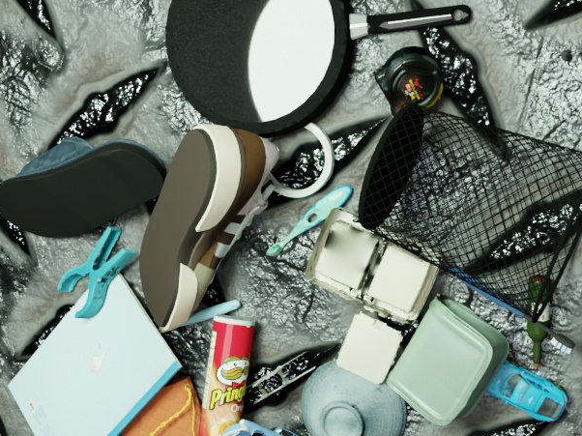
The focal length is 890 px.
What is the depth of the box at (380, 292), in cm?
104.2
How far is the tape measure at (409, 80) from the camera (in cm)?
97.3
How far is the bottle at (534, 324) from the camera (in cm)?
101.0
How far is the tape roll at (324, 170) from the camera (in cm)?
104.9
